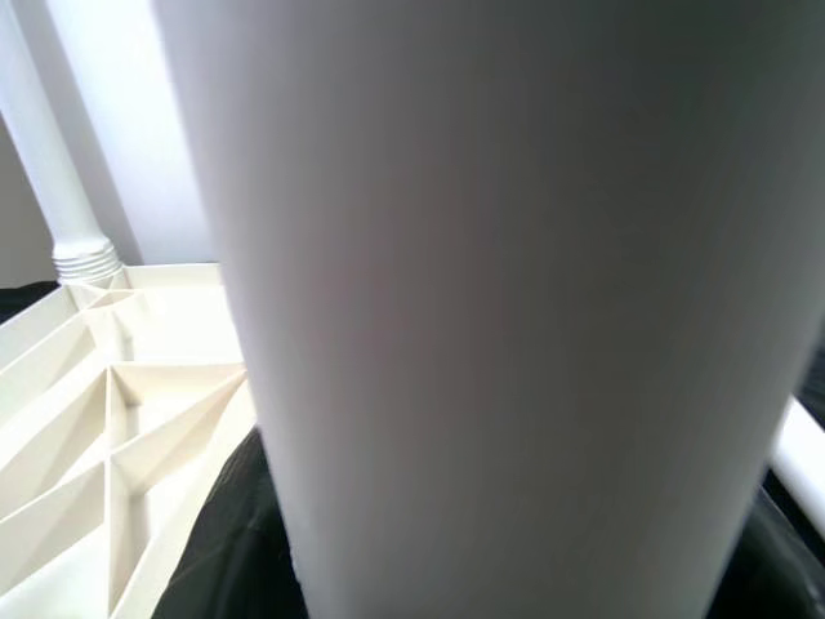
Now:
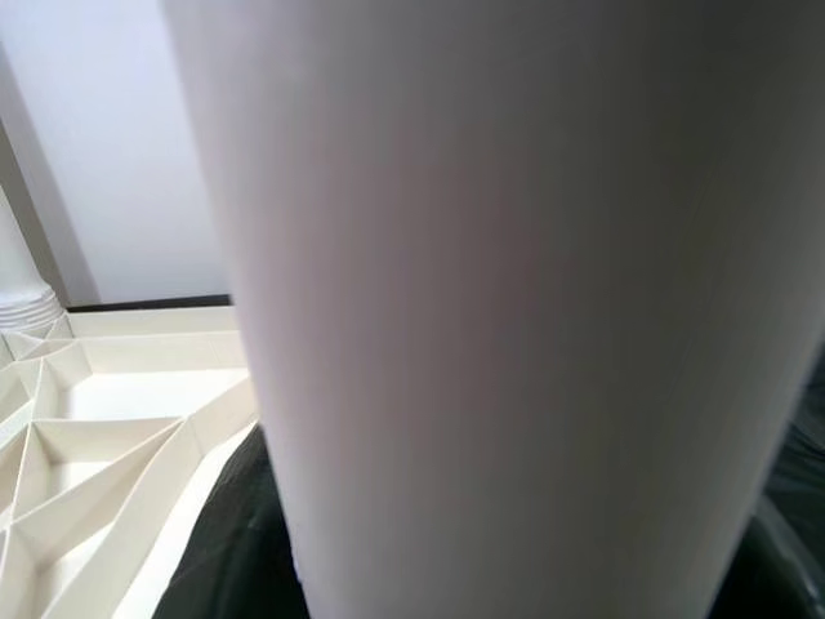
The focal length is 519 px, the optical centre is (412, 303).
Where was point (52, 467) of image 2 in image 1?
[128, 409]
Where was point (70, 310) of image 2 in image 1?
[126, 263]
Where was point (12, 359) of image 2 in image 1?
[76, 309]
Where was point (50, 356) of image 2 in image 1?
[115, 306]
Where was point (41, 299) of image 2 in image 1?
[102, 251]
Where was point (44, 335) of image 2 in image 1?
[107, 286]
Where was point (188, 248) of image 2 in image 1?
hidden
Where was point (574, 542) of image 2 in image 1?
out of view
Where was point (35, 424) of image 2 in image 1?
[113, 367]
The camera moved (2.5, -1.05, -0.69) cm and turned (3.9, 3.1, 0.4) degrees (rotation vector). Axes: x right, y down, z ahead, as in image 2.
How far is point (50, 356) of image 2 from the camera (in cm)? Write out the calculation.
In image 1: (115, 306)
Lens distortion: small
Corrected for the turn = (115, 306) rotated by (-3.9, -3.1, -0.4) degrees = (76, 344)
Disparity in x = 76 - 50 = 26 px
Pixels from centre = 76 - 412 = -336 px
Depth = (focal length · move right - pixels from centre · move ahead) / disparity = (519 · 2.5 - (-336) · (-0.69)) / 26 = (1297.5 - 231.84) / 26 = 1065.66 / 26 = 41.0 cm
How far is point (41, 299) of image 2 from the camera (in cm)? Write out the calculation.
In image 1: (102, 251)
Lens distortion: small
Corrected for the turn = (102, 251) rotated by (-3.9, -3.1, -0.4) degrees = (64, 288)
Disparity in x = 64 - 41 = 23 px
Pixels from centre = 64 - 412 = -348 px
Depth = (focal length · move right - pixels from centre · move ahead) / disparity = (519 · 2.5 - (-348) · (-0.69)) / 23 = (1297.5 - 240.12) / 23 = 1057.38 / 23 = 46.0 cm
